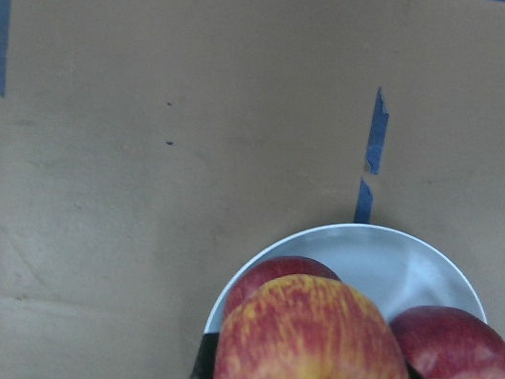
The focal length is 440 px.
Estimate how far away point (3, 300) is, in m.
0.288
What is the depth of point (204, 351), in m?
0.141
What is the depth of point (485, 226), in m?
0.285
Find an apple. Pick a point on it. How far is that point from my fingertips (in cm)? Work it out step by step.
Where the fingertips would meet: pixel (295, 357), depth ≈ 16.0 cm
Apple: pixel (308, 351), depth ≈ 11.1 cm
Ahead = object depth − fingertip depth = 11.1 − 16.0 = -4.9 cm
Right of the fingertips ≈ 0.0 cm
Down from the fingertips ≈ -1.9 cm
Straight-line distance = √(ahead² + right² + down²) = √((-4.9)² + 0.0² + (-1.9)²) = 5.3 cm
